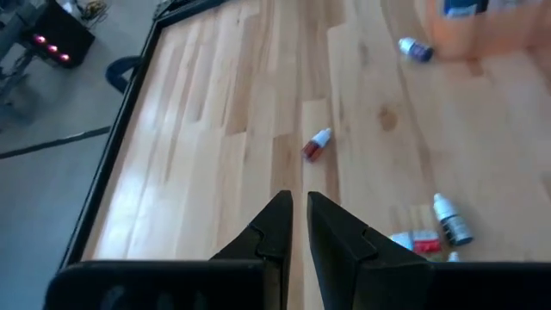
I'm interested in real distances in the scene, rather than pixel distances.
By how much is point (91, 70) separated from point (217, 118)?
2.96 meters

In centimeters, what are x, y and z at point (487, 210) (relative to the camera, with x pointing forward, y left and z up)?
(25.2, -19.2, -4.8)

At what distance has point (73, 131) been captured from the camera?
2275mm

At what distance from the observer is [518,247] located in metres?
0.23

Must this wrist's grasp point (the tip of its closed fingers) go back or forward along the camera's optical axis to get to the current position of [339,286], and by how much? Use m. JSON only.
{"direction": "back", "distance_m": 0.039}

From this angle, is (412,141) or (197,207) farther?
(197,207)

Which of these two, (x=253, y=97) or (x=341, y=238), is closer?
(x=341, y=238)

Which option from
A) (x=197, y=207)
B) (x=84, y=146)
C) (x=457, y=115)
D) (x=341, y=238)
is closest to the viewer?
(x=341, y=238)

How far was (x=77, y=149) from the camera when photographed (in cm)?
212.7

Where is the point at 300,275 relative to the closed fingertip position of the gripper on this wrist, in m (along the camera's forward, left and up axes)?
(0.181, -0.013, -0.103)

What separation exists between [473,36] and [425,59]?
56 millimetres

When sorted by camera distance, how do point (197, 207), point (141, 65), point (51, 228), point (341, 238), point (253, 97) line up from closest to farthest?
point (341, 238) < point (197, 207) < point (253, 97) < point (141, 65) < point (51, 228)

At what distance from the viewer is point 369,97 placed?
0.36 meters

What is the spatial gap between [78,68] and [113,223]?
3.20m

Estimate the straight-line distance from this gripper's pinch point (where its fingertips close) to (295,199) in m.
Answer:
0.23

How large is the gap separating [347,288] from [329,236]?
15 millimetres

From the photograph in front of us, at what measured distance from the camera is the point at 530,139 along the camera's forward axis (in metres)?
0.27

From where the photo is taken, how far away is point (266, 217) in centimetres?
8.1

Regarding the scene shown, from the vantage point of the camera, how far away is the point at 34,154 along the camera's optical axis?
2353 millimetres

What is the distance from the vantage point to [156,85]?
575 mm

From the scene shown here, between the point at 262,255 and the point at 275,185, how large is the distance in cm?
29.3

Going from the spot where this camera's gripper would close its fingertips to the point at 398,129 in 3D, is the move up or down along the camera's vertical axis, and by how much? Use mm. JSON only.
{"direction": "up", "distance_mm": 52}

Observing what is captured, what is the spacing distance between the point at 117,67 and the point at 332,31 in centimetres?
46.9

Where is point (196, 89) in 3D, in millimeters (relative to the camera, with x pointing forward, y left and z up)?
(512, 148, 125)

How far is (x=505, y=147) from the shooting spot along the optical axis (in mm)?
271

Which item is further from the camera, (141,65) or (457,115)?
(141,65)

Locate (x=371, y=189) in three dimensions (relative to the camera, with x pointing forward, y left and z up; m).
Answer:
(0.304, -0.102, -0.035)
